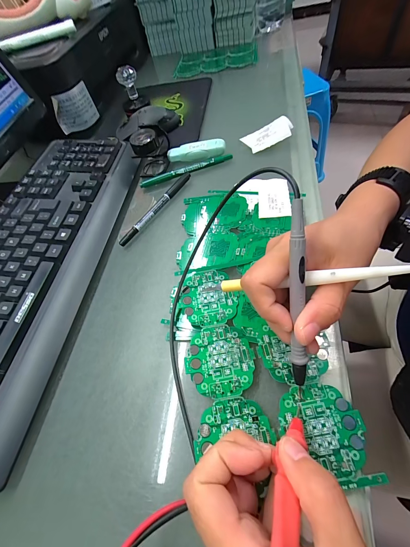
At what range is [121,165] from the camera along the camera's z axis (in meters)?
0.385

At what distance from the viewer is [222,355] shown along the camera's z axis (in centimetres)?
21.0

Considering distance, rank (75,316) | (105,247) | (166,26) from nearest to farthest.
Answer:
(75,316) → (105,247) → (166,26)

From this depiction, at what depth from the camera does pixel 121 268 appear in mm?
296

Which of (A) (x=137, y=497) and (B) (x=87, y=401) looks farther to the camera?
(B) (x=87, y=401)

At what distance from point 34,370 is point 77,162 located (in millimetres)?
298

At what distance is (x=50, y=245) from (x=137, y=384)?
19.1 cm

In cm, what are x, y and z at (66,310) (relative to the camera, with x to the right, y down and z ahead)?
(-14.6, 3.9, 26.2)

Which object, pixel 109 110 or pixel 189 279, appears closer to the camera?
pixel 189 279

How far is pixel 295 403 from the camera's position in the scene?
186 mm

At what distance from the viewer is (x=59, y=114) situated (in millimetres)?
448

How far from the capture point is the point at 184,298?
24.0cm

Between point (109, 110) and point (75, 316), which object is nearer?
point (75, 316)

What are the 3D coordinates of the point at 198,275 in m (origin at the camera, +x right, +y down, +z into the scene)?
(-0.006, 0.002, 0.253)

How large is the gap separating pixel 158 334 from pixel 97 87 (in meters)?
0.521

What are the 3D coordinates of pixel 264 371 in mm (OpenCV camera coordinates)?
(49, 81, 206)

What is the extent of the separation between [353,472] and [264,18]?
850 millimetres

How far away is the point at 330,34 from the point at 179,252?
4.924ft

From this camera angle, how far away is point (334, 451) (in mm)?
169

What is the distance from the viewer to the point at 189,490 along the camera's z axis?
12.4cm

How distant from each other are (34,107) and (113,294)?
1.258 ft

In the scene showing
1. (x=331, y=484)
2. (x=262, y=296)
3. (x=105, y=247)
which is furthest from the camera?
(x=105, y=247)

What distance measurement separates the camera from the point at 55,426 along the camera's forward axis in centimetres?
21.3
